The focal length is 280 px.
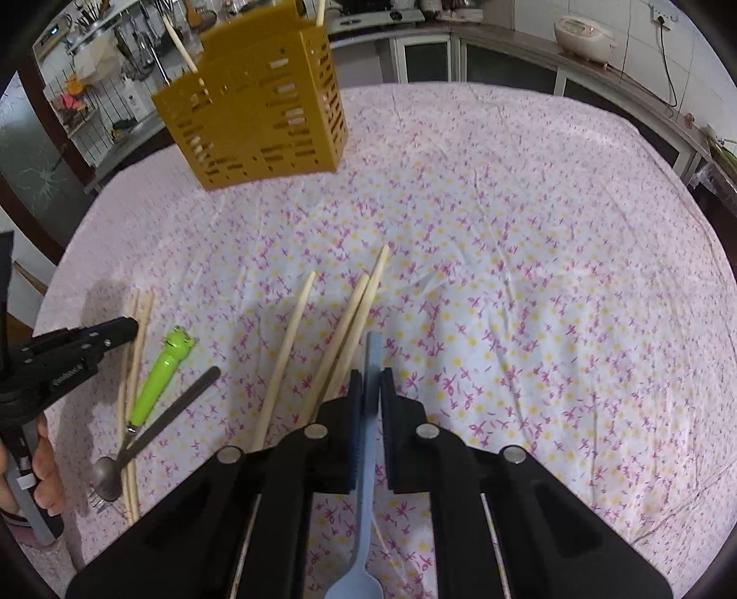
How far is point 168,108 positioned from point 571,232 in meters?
0.35

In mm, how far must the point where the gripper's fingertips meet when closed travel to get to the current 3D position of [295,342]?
53

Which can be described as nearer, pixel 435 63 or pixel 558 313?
pixel 558 313

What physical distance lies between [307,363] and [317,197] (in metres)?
0.13

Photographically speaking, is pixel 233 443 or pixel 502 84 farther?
pixel 502 84

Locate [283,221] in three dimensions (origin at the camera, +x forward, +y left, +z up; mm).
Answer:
(205, 65, 62)

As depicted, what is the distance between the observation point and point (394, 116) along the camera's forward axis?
0.879 ft

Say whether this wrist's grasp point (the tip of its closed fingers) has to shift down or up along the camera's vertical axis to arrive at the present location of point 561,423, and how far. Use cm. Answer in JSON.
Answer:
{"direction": "down", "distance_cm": 2.6}

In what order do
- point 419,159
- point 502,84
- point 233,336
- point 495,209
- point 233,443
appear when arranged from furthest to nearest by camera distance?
point 502,84
point 419,159
point 495,209
point 233,336
point 233,443

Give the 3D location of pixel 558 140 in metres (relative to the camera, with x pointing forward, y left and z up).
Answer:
(0.223, -0.209, 0.179)

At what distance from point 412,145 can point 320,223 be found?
122 millimetres

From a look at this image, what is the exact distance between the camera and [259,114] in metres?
0.18

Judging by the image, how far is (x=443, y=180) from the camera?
0.20 meters

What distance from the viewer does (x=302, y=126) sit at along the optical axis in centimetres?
19.2

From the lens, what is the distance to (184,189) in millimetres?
262

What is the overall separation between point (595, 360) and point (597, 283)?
5.5 centimetres

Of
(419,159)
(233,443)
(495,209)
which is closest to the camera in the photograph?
(233,443)

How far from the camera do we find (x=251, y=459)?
0.07 metres

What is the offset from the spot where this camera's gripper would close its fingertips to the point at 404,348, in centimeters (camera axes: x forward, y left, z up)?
(1.7, -1.7, 1.2)

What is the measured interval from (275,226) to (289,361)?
0.356 feet

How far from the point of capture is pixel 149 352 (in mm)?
167

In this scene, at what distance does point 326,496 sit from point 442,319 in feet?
0.36

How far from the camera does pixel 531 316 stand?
143 millimetres

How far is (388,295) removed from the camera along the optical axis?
0.16 m

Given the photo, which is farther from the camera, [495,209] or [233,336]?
[495,209]

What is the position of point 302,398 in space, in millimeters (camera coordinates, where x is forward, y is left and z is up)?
(141, 35, -51)

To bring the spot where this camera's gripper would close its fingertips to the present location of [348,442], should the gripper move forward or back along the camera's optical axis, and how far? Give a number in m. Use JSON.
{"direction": "back", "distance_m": 0.059}
